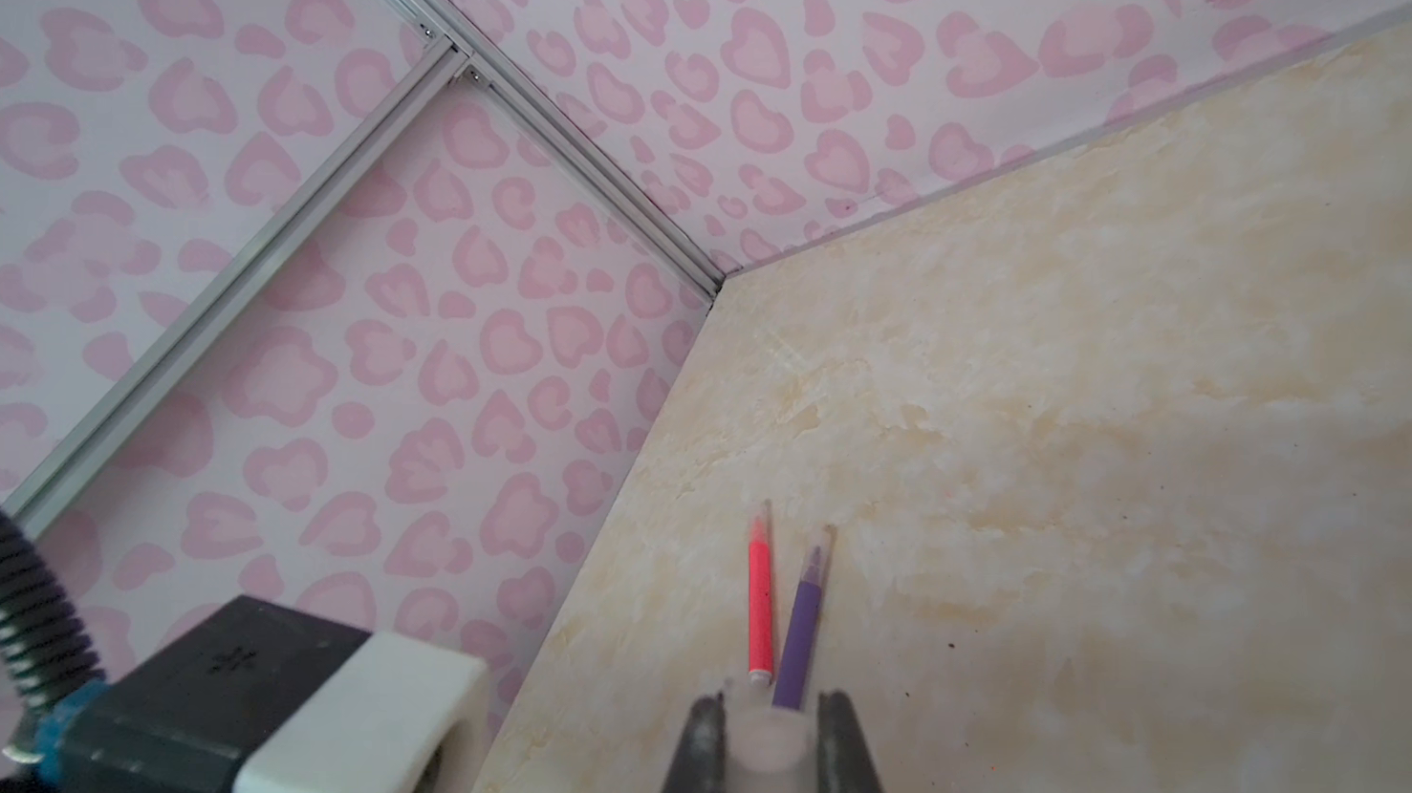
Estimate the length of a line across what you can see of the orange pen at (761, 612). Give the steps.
Real size: about 13.0 cm
Opposite edges: (761, 507), (761, 683)
Size in the image = 683 - 507 = 176 px
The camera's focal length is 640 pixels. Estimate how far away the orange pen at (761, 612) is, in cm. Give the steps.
Distance from the camera = focal length * real size / size in the image = 640 * 13.0 / 176 = 47.3 cm
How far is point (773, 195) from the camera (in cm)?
73.6
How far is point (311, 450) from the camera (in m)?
0.615
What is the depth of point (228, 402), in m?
0.579
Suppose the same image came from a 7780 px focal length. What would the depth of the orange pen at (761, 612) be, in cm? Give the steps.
Distance from the camera = focal length * real size / size in the image = 7780 * 13.0 / 176 = 574.7 cm
